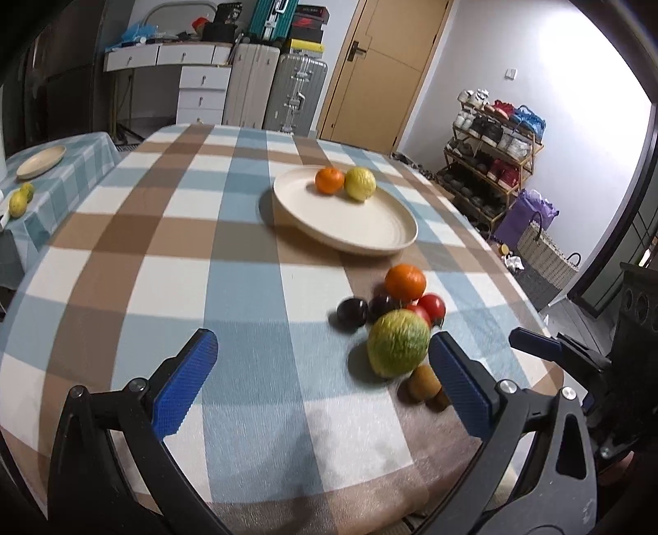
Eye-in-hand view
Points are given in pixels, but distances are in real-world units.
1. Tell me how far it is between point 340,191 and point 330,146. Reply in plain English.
It comes to 27.7 cm.
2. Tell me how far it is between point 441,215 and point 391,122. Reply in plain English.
It comes to 236.6 cm.
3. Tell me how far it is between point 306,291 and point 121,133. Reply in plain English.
It comes to 221.2 cm.
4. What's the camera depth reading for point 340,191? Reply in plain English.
Estimated at 39.0 cm.
